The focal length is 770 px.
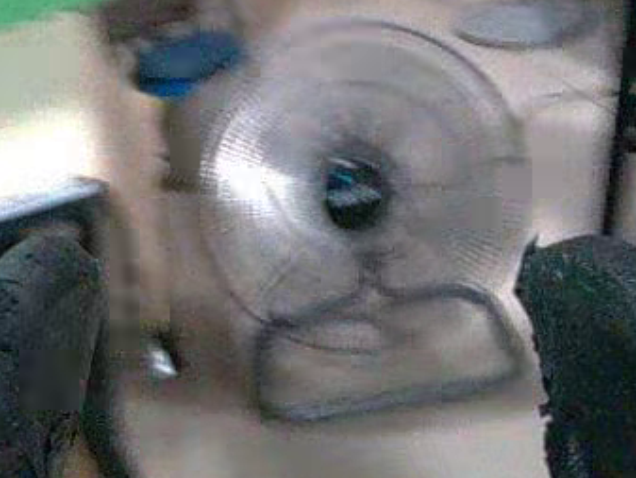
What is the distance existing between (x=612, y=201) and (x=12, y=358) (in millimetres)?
877

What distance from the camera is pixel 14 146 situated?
445 millimetres

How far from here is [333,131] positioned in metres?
1.003

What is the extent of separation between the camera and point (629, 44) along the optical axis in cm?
78.9

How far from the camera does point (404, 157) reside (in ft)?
3.312

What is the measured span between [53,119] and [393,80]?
59.9 cm

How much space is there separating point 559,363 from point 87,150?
1.222ft

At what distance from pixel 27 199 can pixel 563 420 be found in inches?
13.48

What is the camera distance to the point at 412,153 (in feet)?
3.314

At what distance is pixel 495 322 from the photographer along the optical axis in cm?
121.8

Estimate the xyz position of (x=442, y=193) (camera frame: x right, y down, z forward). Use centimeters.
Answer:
(16.5, -6.2, 103.4)

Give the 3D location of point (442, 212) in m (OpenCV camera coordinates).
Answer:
(0.167, -0.037, 1.046)

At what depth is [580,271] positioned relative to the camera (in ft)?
0.292

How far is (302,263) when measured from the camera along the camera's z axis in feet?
3.402

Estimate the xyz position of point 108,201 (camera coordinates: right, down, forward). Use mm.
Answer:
(-113, -20, 402)

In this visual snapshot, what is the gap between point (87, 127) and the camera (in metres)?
0.453
